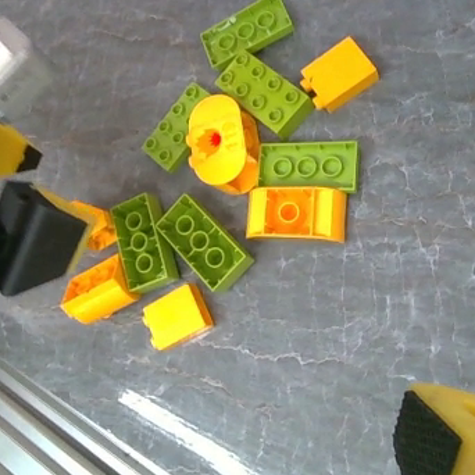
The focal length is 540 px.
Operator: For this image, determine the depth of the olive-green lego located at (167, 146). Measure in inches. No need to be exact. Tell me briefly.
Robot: Somewhere near 16 inches.
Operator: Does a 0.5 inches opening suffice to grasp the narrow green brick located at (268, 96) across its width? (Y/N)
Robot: N.
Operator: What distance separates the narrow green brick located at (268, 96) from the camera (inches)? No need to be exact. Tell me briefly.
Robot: It's roughly 14 inches from the lens.
